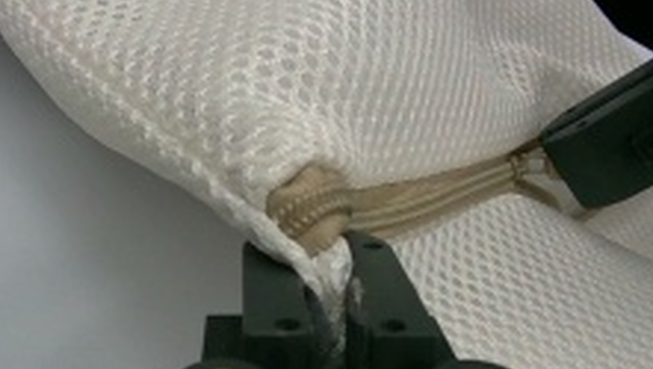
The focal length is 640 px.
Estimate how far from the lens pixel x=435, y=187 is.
about 18.9 centimeters
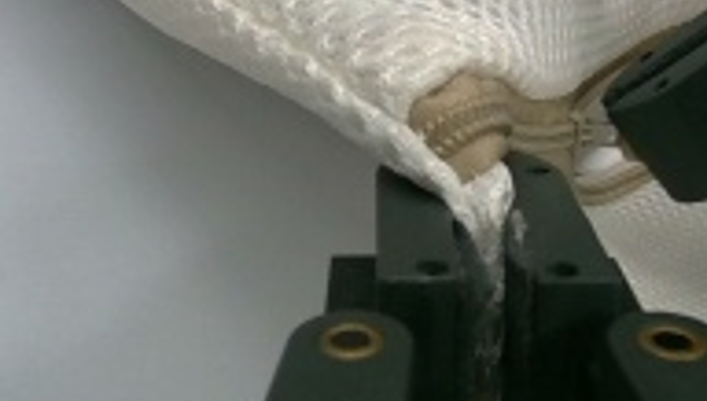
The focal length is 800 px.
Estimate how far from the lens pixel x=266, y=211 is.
about 17.3 centimeters
